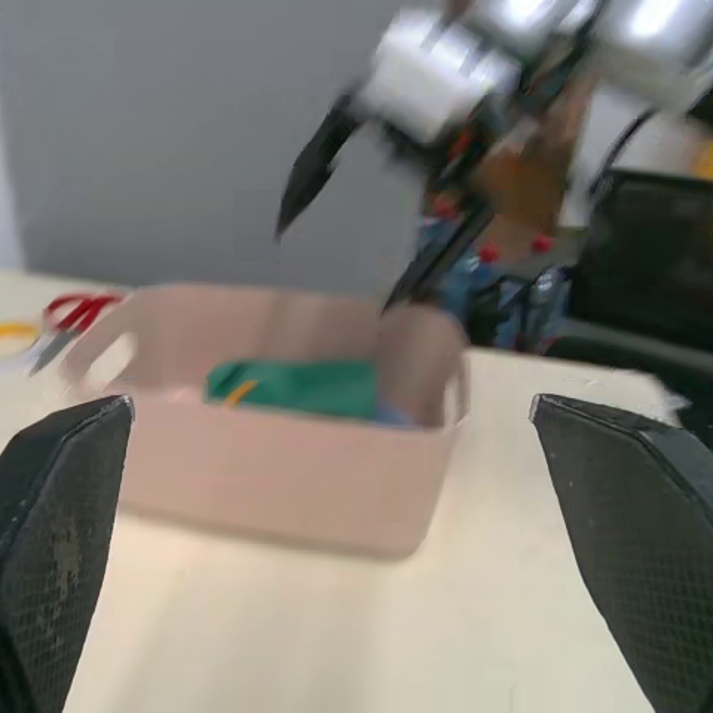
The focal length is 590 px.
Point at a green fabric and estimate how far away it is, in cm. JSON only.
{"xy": [337, 389], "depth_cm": 40.8}
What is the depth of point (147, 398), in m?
0.317
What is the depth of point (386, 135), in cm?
28.0
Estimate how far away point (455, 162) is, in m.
0.281
